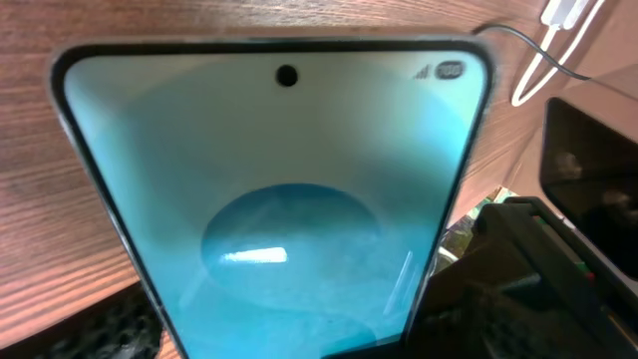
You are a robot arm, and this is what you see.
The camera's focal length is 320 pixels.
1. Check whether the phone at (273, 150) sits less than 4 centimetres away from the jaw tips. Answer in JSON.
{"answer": false}
